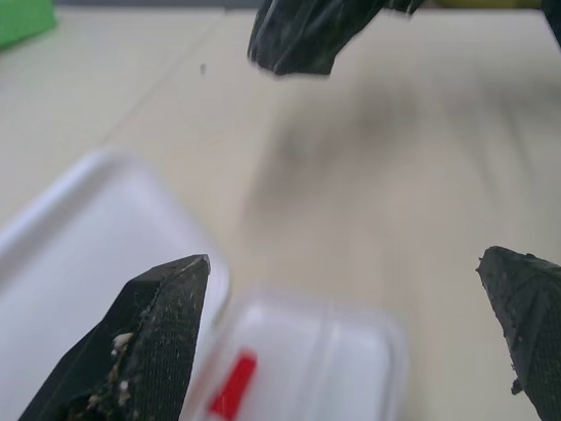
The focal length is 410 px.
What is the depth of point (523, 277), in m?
0.09
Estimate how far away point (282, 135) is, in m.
0.36
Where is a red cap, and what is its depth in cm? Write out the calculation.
Position in the image: (224, 406)
Edge pixels: (220, 417), (246, 351)
Span in the image = √((246 − 220)² + (417 − 351)²) = 71 px
Actual span ≈ 3.4 cm
Depth = focal length × actual span ÷ span in the image = 410 × 3.4 ÷ 71 = 19.6 cm
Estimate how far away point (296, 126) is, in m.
0.37
